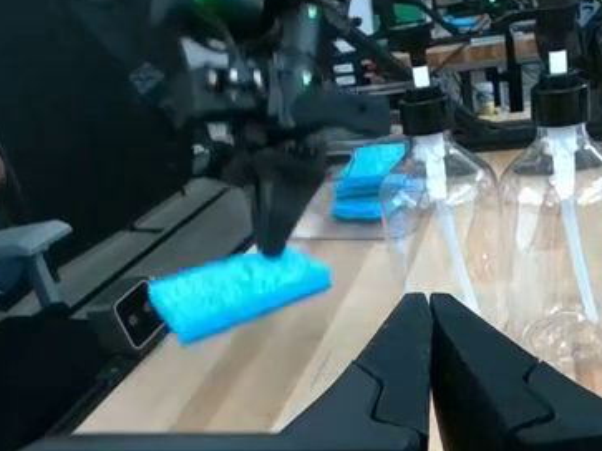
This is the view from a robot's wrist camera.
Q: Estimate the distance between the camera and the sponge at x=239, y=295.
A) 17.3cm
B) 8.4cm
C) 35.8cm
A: C
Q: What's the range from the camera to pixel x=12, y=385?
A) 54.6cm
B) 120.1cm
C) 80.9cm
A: A
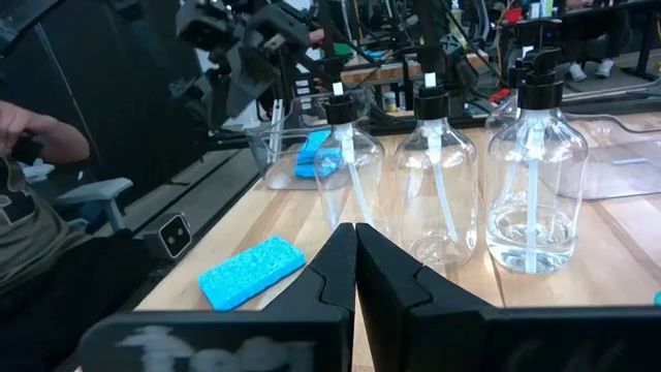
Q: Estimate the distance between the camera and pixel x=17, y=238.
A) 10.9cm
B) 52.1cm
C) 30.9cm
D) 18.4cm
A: B
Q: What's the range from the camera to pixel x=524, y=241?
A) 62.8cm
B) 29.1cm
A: B
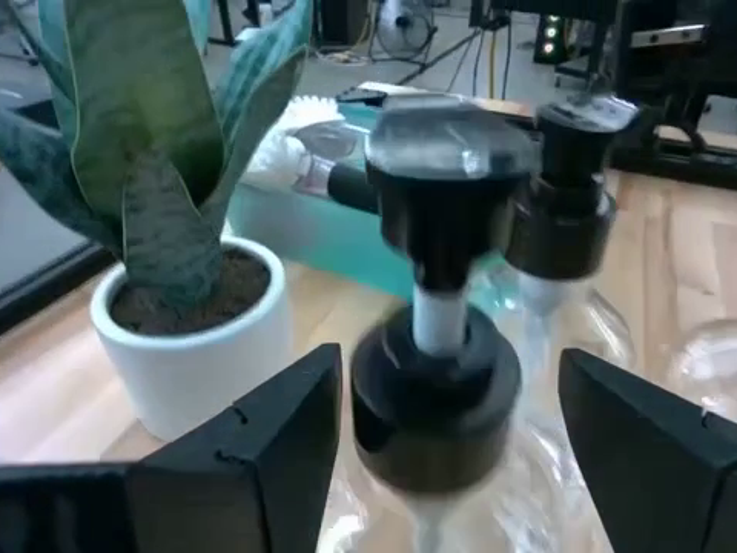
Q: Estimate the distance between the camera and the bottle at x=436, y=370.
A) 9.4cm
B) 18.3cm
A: A
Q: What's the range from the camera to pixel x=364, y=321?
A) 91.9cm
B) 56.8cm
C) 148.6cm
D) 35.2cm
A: D
